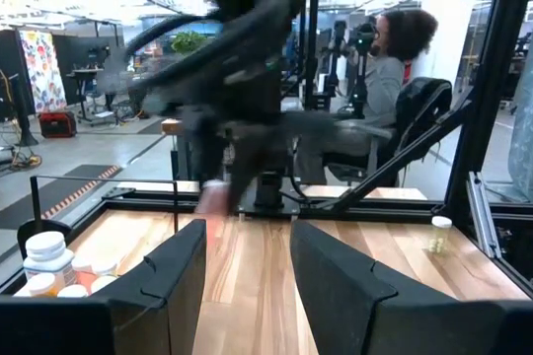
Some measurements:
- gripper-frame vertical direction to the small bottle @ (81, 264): down
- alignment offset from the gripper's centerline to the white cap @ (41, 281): 0.21 m left / 0.16 m down
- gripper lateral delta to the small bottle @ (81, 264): 0.18 m left
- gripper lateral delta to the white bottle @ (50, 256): 0.21 m left
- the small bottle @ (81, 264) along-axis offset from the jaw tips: 0.22 m
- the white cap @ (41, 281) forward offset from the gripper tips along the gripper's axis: 0.19 m
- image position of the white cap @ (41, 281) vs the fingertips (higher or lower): lower
